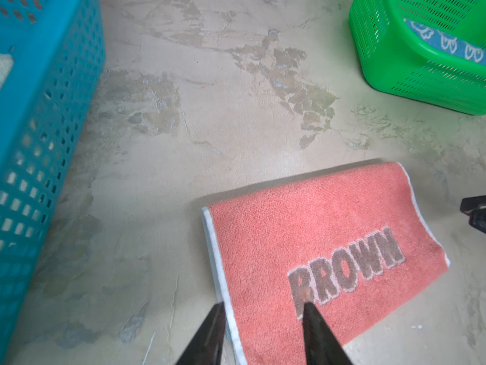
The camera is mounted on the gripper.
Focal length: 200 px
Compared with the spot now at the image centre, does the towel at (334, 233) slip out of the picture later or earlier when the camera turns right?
Later

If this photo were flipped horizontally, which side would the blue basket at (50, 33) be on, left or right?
Right

